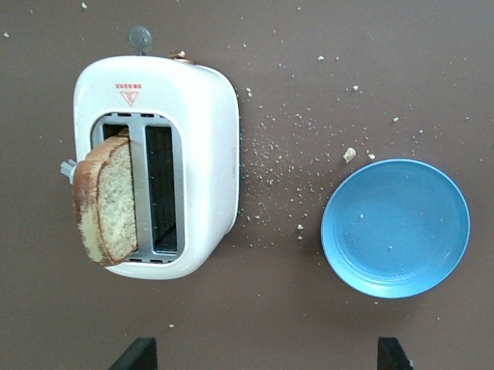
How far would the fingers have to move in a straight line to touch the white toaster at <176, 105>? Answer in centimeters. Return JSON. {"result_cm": 24.7}
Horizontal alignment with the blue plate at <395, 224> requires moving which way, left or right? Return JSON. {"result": "right"}
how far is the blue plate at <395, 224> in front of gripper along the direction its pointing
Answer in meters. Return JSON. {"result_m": 0.356}
